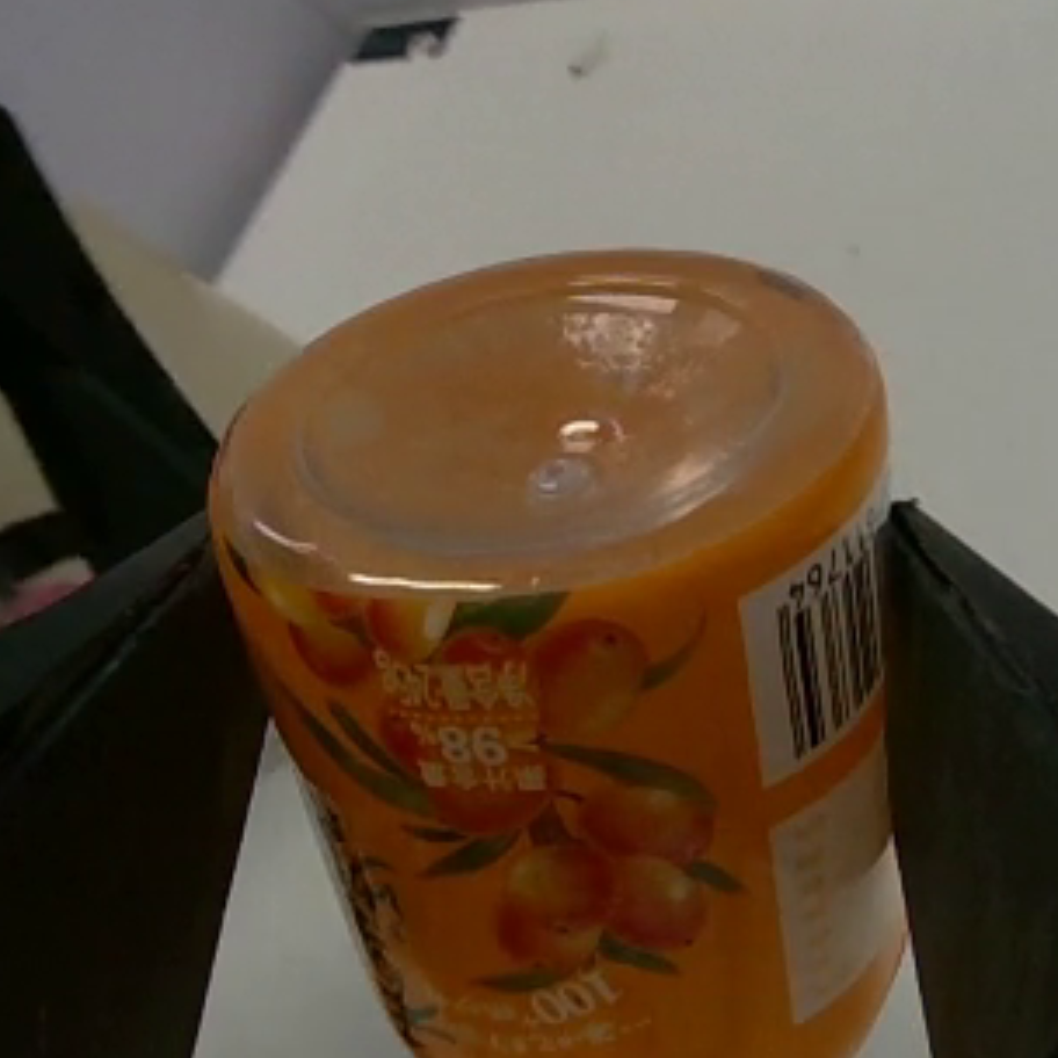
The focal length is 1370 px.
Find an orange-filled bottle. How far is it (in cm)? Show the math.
Position in the image: (548, 520)
Edge pixels: (287, 735), (882, 714)
Span in pixels = √((882 − 287)² + (735 − 714)²) = 595 px
Real span ≈ 5.2 cm
Depth = focal length × real span ÷ span in pixels = 1370 × 5.2 ÷ 595 = 12.0 cm
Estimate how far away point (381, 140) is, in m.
0.88
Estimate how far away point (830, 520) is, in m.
0.11
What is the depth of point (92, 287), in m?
0.25
